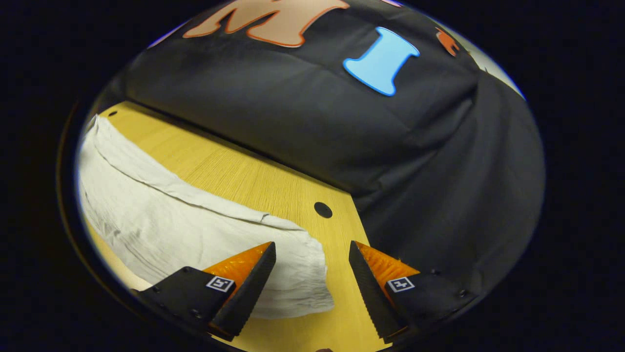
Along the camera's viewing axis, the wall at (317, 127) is 362 millimetres out.
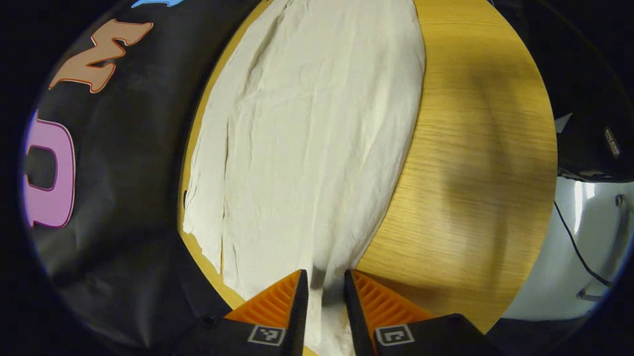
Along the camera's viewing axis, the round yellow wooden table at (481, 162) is 81 millimetres out.
